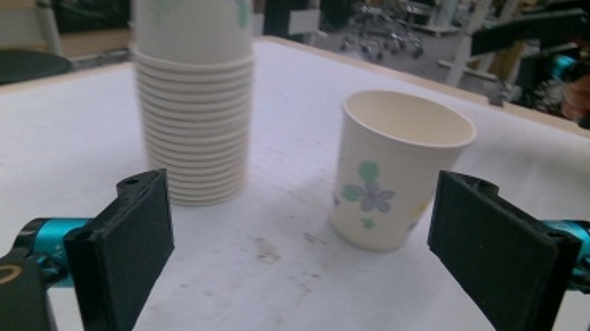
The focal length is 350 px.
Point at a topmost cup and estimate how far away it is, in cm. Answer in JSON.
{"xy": [191, 27], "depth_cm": 17.0}
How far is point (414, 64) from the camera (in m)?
3.09
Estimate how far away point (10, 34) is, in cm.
154.2
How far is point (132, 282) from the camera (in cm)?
7.8
